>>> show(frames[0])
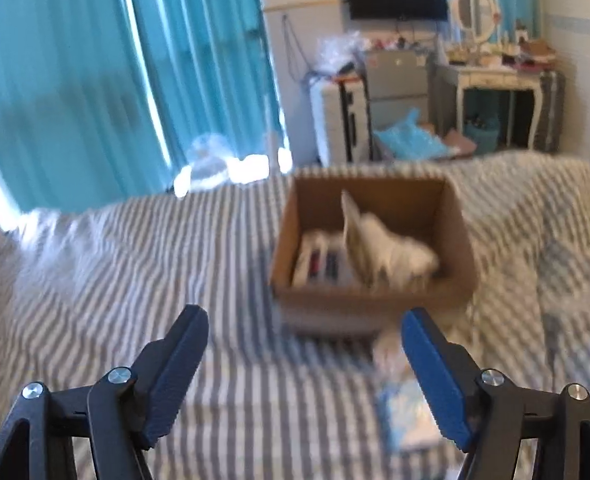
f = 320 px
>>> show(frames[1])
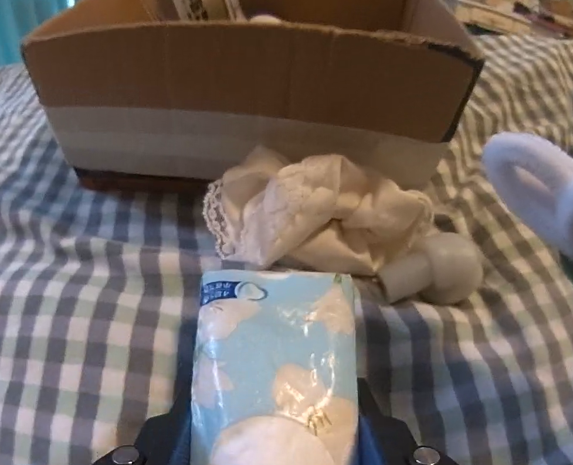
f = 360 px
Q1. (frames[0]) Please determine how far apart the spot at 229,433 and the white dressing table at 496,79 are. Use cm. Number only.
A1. 224

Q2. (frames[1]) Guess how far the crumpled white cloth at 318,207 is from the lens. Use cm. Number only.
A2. 15

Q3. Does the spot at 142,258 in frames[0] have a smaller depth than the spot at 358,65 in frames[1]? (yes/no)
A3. No

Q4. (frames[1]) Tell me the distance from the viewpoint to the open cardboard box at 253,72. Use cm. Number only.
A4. 14

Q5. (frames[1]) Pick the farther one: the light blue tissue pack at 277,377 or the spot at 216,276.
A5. spot at 216,276

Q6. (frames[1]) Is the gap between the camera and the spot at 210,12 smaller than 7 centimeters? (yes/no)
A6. No

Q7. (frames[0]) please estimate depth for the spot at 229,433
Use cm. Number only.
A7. 29

